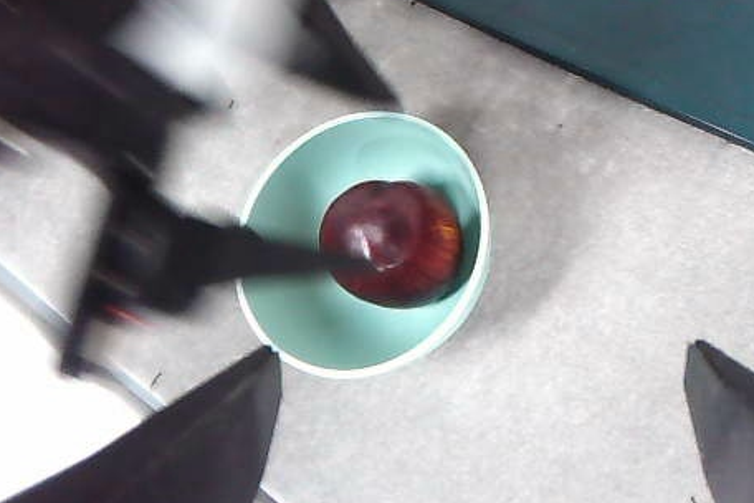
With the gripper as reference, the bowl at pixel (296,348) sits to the left.
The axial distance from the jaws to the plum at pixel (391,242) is 18.3 cm.
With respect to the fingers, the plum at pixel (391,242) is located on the left.
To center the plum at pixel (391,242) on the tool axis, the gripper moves 4.0 cm to the left and 6.4 cm down.
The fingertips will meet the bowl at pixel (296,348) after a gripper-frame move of 8.5 cm to the left, 11.9 cm down and 18.6 cm forward.
